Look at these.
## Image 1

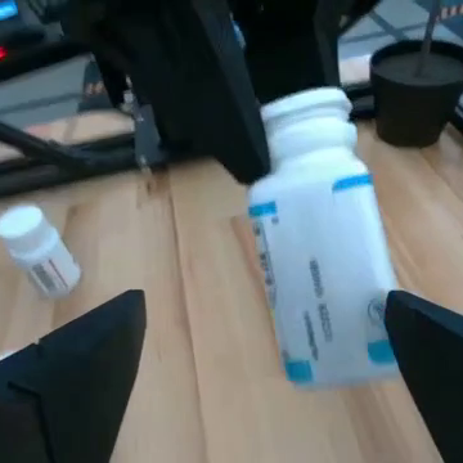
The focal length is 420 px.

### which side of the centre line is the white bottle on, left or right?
right

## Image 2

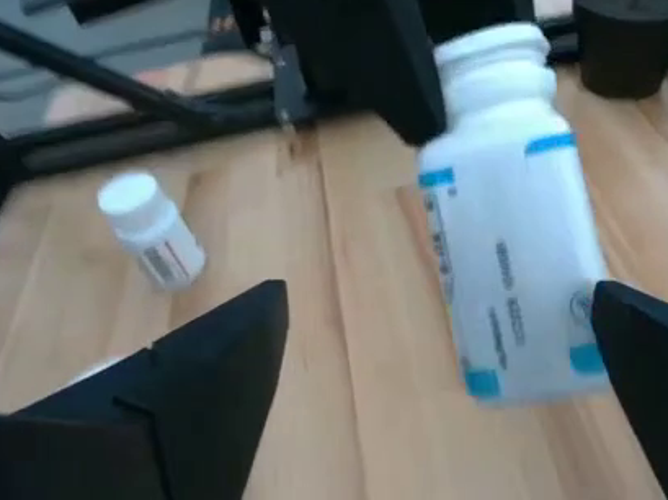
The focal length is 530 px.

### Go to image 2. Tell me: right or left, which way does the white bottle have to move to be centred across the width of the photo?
left

